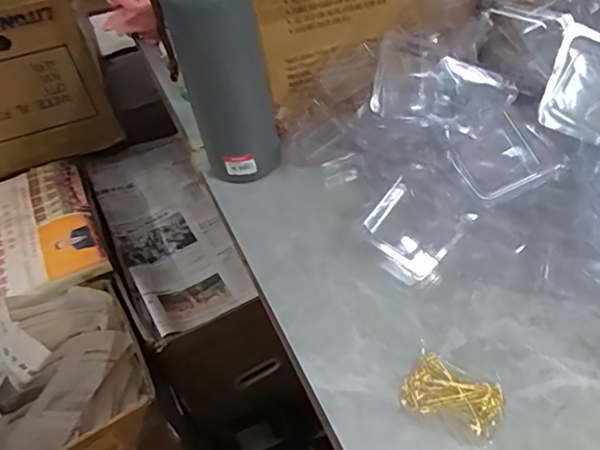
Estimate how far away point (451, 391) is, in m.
0.385
